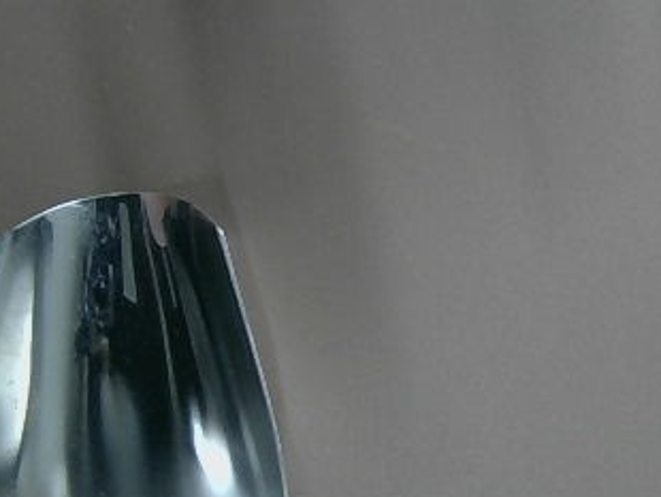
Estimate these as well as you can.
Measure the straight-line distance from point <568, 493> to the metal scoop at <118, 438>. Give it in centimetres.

14.8 cm

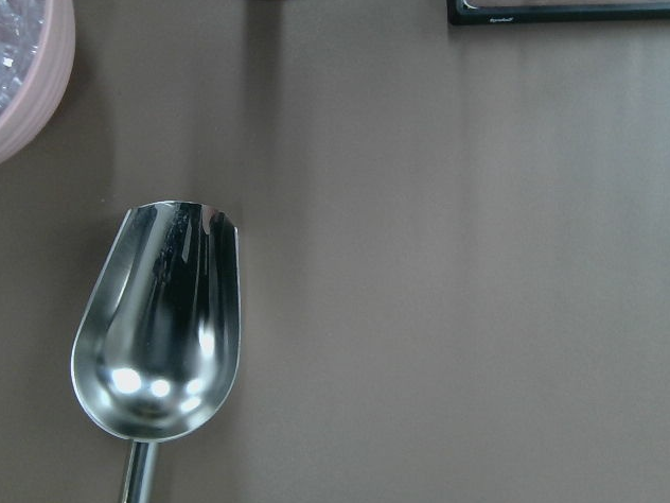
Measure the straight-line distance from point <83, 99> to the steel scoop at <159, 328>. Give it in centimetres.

16.2 cm

